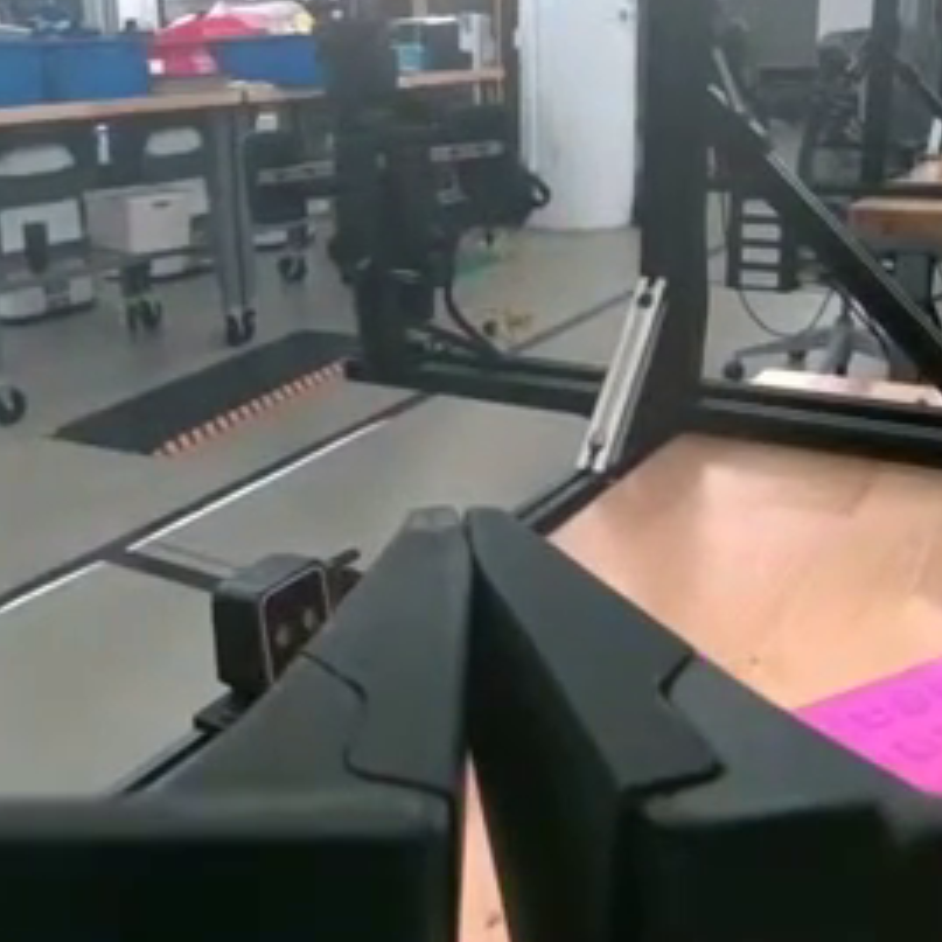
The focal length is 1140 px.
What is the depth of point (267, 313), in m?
4.997
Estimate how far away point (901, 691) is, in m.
0.350
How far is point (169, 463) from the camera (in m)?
3.315
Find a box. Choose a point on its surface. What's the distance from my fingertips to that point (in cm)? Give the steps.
Where the fingertips would meet: at (478, 576), depth ≈ 10.9 cm
Box: at (141, 222), depth ≈ 446.7 cm
Ahead = object depth - fingertip depth = 446.7 - 10.9 = 435.8 cm
Right of the fingertips ≈ -90.3 cm
Down from the fingertips ≈ -65.0 cm
Total distance = √(ahead² + right² + down²) = √(435.8² + (-90.3)² + (-65.0)²) = 449.8 cm
